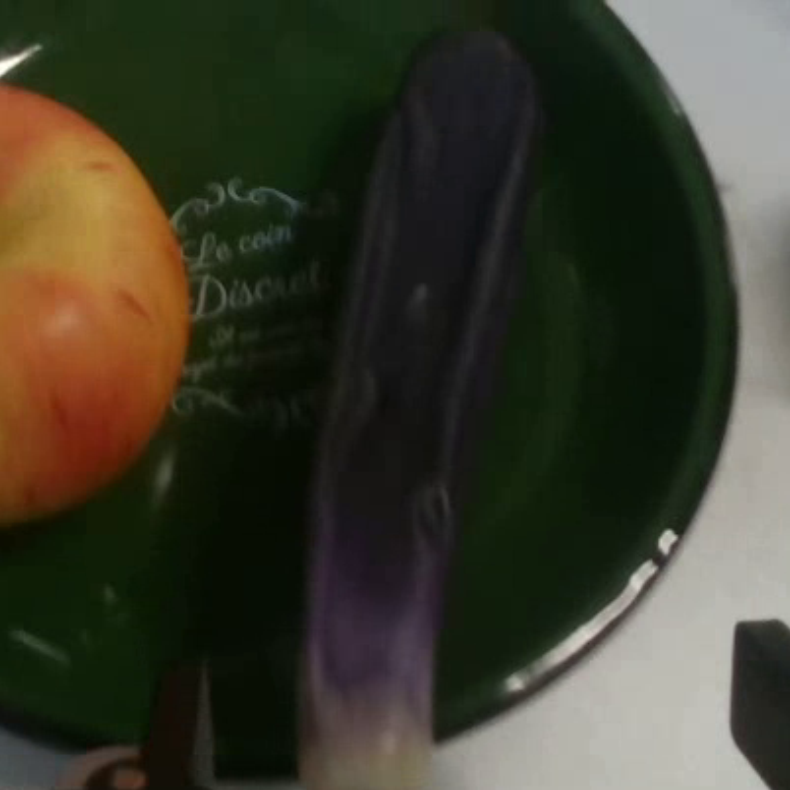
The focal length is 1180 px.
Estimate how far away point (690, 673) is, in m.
0.276
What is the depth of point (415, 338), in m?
0.238
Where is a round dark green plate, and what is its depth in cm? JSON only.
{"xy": [246, 103], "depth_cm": 30.2}
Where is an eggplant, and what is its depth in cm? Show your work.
Position in the image: (437, 254)
Edge pixels: (323, 427), (471, 455)
Size in pixels = √((471 − 323)² + (455 − 427)²) = 151 px
True size ≈ 3.0 cm
Depth = focal length × true size / size in pixels = 1180 × 3.0 / 151 = 23.4 cm
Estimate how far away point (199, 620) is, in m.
0.260
